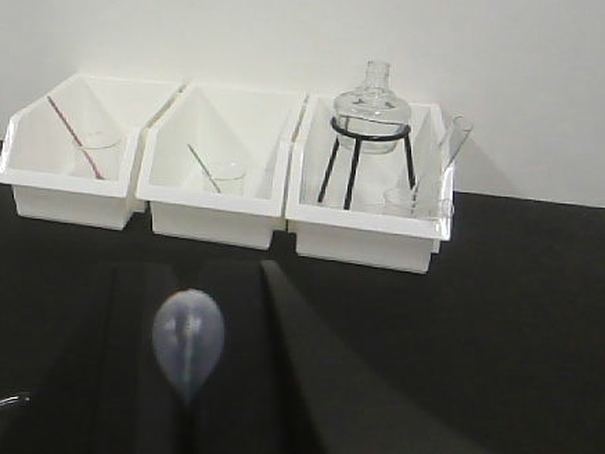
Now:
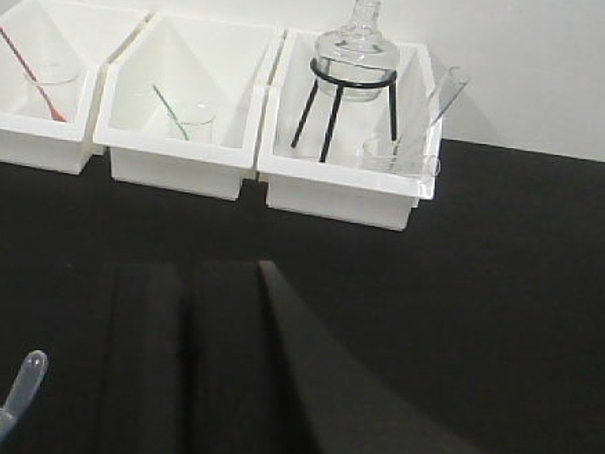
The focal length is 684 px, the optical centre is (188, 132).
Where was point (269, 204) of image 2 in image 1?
[299, 252]
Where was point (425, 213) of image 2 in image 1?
[446, 258]
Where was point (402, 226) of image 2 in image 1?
[424, 269]
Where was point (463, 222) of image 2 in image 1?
[482, 264]
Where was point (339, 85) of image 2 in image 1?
[357, 138]
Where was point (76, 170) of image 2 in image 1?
[120, 226]
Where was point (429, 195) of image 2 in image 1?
[447, 236]
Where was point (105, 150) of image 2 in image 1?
[146, 206]
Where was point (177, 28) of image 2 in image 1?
[208, 97]
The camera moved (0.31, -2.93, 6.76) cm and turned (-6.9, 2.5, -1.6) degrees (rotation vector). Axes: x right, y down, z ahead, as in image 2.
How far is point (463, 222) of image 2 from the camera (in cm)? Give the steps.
In image 1: (482, 264)
Lens distortion: small
Corrected for the turn = (482, 264) rotated by (6.9, -2.5, 1.6) degrees = (440, 186)
Shift in y = 186 - 222 = -36 px
Pixels from centre = 186 - 132 = 54 px
Depth = (focal length * move down - pixels from centre * move ahead) / shift = (684 * (-2.93) - 54 * 6.76) / (-36) = (-2004.12 - 365.04) / (-36) = -2369.16 / (-36) = 65.8 cm
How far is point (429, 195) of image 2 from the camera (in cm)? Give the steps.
In image 1: (447, 236)
Lens distortion: small
Corrected for the turn = (447, 236) rotated by (6.9, -2.5, 1.6) degrees = (409, 158)
Shift in y = 158 - 195 = -37 px
Pixels from centre = 158 - 132 = 26 px
Depth = (focal length * move down - pixels from centre * move ahead) / shift = (684 * (-2.93) - 26 * 6.76) / (-37) = (-2004.12 - 175.76) / (-37) = -2179.88 / (-37) = 58.9 cm
